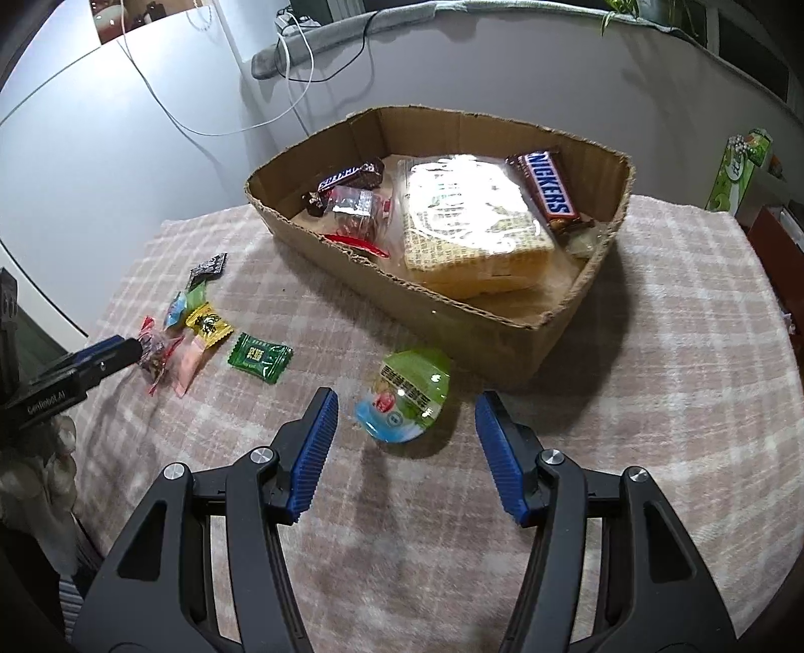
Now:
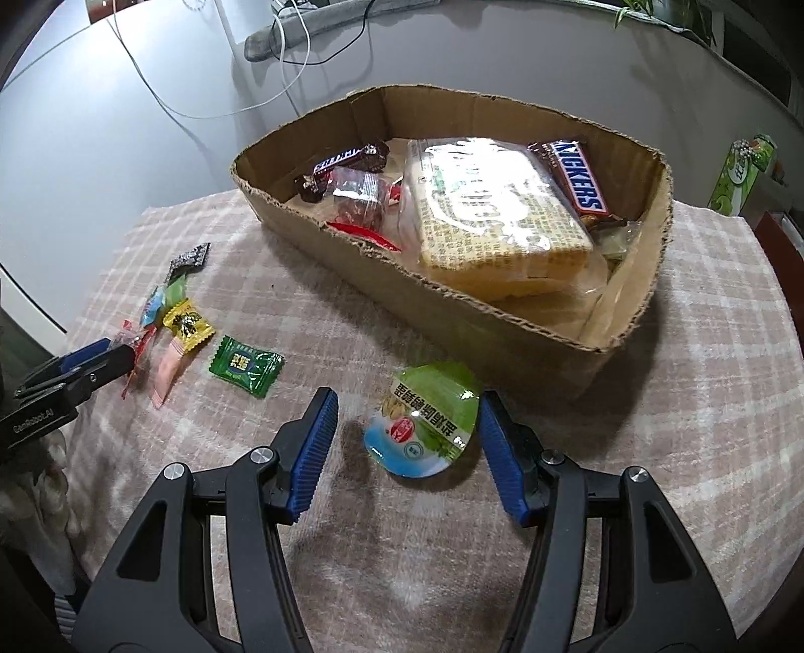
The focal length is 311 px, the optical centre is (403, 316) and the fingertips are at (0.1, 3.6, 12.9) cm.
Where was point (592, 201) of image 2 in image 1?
[561, 206]
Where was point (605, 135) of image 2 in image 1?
[576, 144]
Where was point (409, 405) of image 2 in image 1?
[392, 382]
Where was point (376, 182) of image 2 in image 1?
[370, 198]
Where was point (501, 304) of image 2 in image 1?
[473, 300]
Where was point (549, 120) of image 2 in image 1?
[526, 133]
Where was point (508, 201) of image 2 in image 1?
[478, 211]
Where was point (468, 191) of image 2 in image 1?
[445, 204]
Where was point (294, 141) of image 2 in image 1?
[300, 161]
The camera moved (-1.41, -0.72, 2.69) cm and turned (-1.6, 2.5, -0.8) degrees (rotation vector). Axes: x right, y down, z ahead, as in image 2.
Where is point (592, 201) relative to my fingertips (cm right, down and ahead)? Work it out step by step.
Same point in image 1: (561, 206)
Lens distortion: too large to triangulate
Depth ≈ 13.9 cm
Right of the camera ≈ 10.4 cm
Down from the camera ≈ -6.4 cm
From the fingertips = (right, down, depth) - fingertips = (10.4, -6.4, 13.9) - (0.1, 3.6, 12.9) = (10.3, -10.0, 1.0) cm
Between the fingers? no
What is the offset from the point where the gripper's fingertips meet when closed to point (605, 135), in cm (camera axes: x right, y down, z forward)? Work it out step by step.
Same point in image 1: (576, 144)
Lens distortion: too large to triangulate
Depth ≈ 14.0 cm
Right of the camera ≈ 12.7 cm
Down from the camera ≈ -11.5 cm
From the fingertips = (right, down, depth) - fingertips = (12.7, -11.5, 14.0) - (0.1, 3.6, 12.9) = (12.6, -15.1, 1.1) cm
Between the fingers? no
